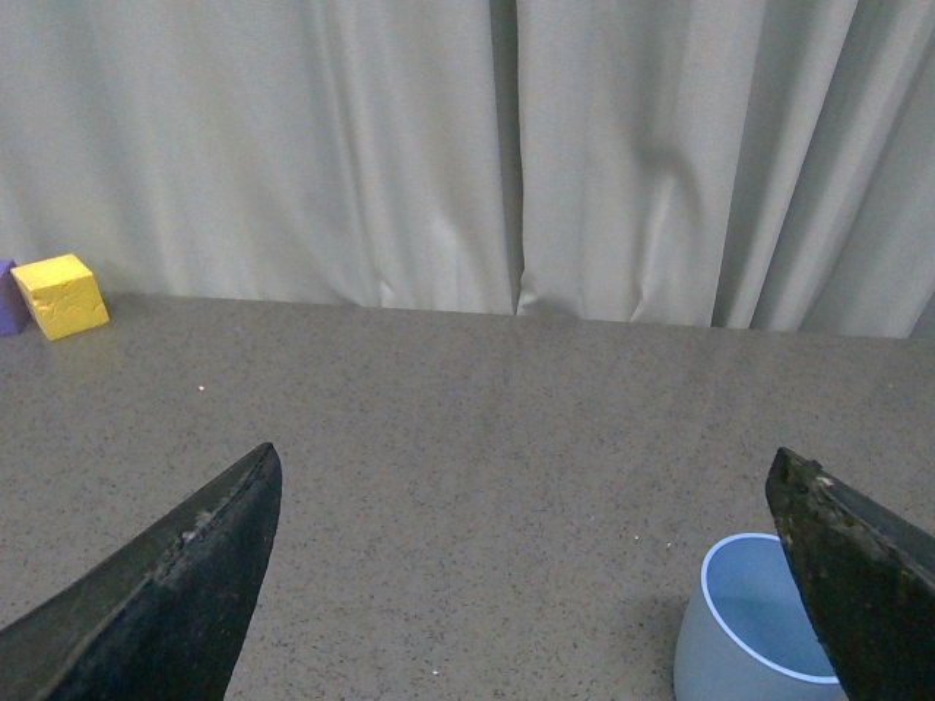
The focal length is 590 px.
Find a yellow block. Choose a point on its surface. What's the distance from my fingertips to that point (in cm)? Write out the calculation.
Where the fingertips would meet: pixel (518, 481), depth ≈ 10.2 cm
Yellow block: pixel (59, 292), depth ≈ 58.4 cm
Ahead = object depth - fingertip depth = 58.4 - 10.2 = 48.2 cm
Right of the fingertips ≈ -42.1 cm
Down from the fingertips ≈ -8.8 cm
Straight-line distance = √(ahead² + right² + down²) = √(48.2² + (-42.1)² + (-8.8)²) = 64.6 cm
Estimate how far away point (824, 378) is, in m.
0.63
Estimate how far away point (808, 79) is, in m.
0.54
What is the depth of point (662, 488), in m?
0.47
